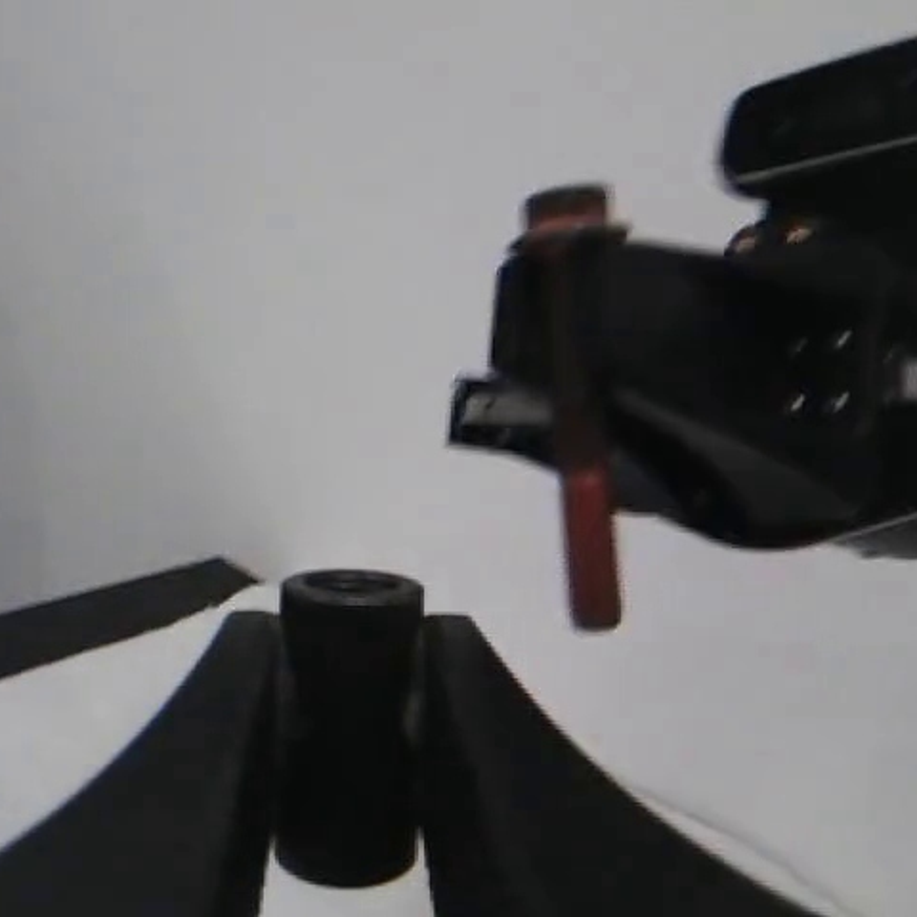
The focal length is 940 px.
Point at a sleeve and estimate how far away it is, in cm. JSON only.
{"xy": [350, 726], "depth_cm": 10.1}
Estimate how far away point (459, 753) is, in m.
0.087
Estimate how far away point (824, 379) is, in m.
0.166
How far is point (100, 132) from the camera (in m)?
0.554
